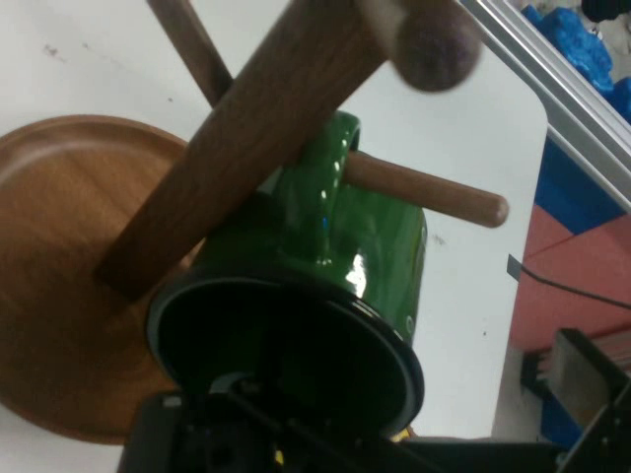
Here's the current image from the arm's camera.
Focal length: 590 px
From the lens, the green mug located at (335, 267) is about 16.8 centimeters away.
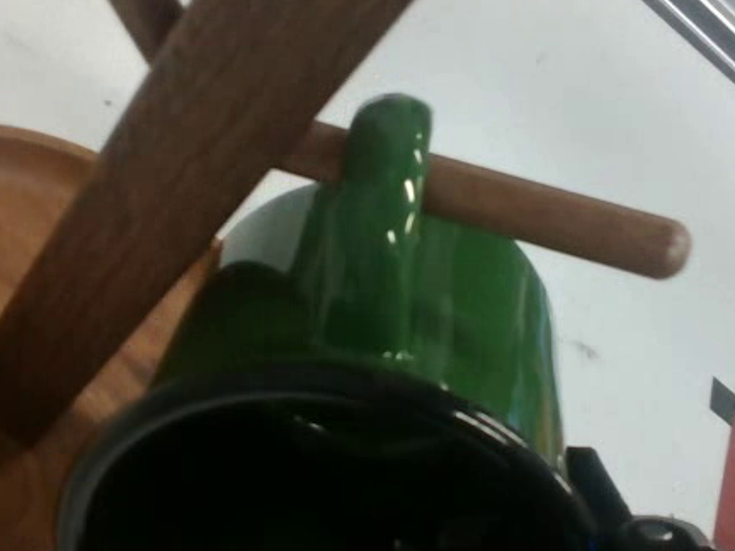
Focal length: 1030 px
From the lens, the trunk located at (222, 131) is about 15.4 centimeters away.
